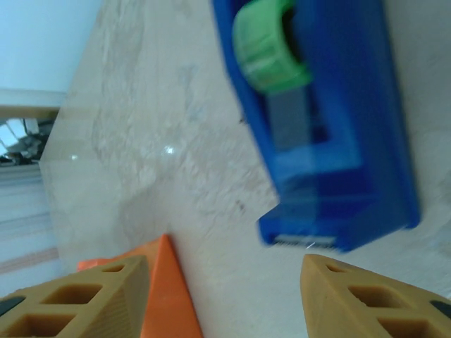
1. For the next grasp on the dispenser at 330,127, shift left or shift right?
right
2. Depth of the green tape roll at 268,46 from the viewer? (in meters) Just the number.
0.105
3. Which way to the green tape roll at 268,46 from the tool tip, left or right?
right
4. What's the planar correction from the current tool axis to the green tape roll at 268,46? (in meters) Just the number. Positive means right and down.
0.016, -0.066
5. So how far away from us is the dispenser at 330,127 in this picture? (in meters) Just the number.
0.113
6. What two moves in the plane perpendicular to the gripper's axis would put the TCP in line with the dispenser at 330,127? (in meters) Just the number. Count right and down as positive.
0.042, -0.036
